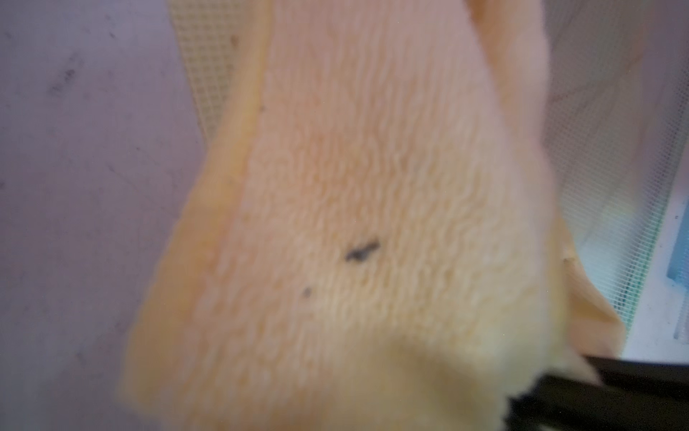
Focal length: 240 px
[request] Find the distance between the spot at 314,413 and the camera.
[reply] Approximately 6.2 cm.
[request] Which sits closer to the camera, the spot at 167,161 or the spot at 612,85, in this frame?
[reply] Should be the spot at 167,161.
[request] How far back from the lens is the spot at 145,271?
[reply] Approximately 7.6 cm.
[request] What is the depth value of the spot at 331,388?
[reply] Looks like 6.6 cm.
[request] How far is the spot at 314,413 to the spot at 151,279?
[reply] Approximately 6.2 cm.
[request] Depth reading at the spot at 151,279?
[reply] Close to 7.6 cm.
